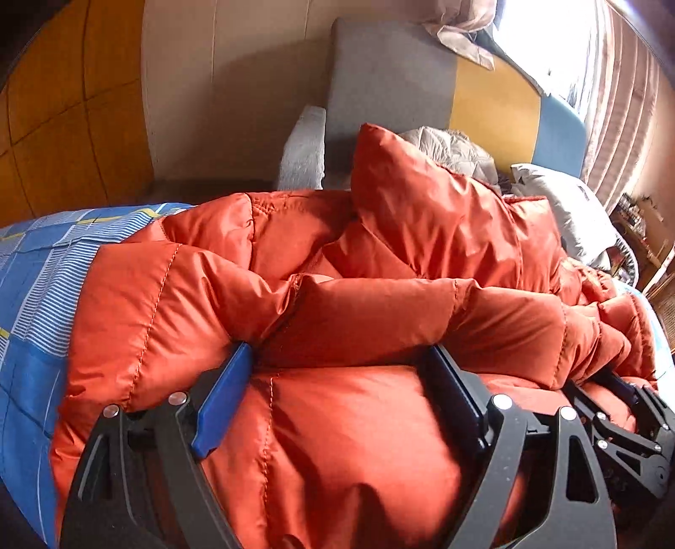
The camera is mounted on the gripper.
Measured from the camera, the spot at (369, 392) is 3 in away.
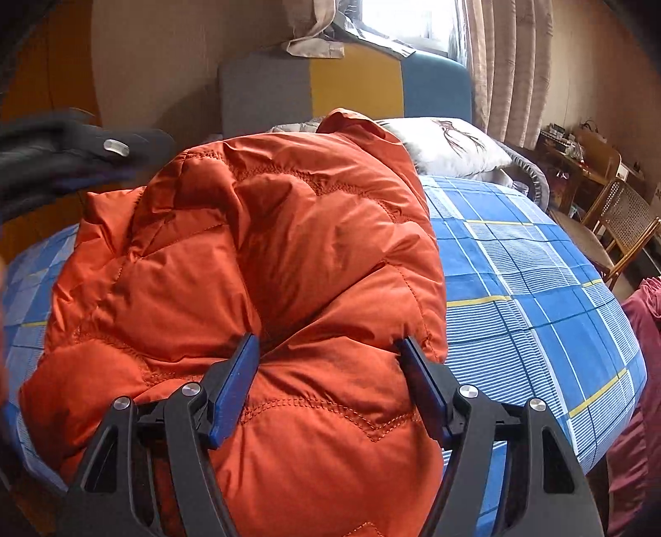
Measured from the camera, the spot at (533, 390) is 7 in away.
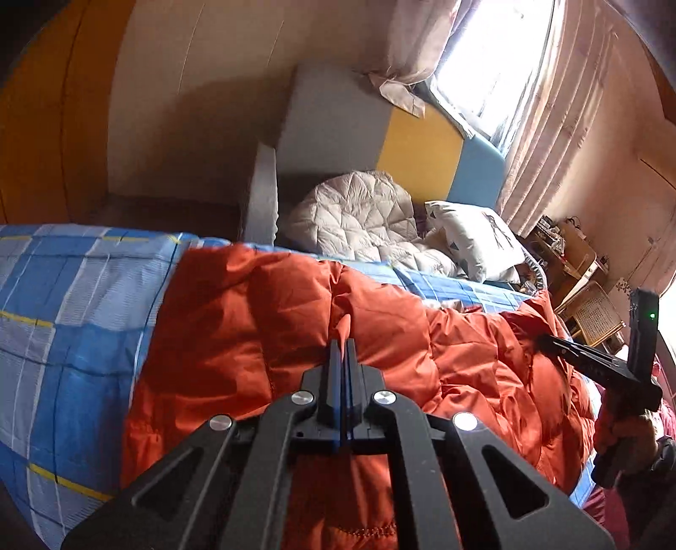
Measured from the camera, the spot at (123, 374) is 6 in away.
